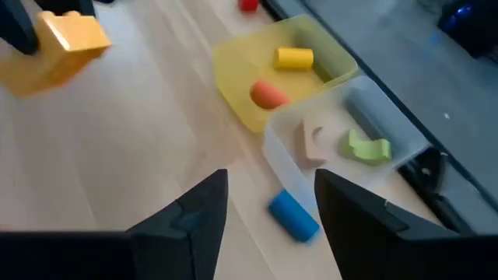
Shift the hand to face the yellow block at 292,58: how much over and up or down, in m?
Shift it 0.060 metres to the right and 0.035 metres up.
Measured only along the gripper's pointing direction, how far away from the fingertips is the yellow block at 292,58, in m?
0.330 metres or so.
